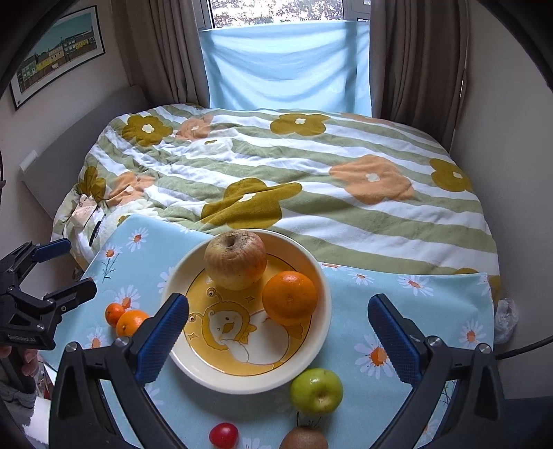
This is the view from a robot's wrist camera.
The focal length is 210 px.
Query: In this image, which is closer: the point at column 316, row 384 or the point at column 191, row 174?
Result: The point at column 316, row 384
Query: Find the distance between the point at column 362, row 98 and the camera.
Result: ~107.5cm
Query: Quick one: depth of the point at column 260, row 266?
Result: ~22.7cm
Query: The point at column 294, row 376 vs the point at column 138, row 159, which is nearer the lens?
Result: The point at column 294, row 376
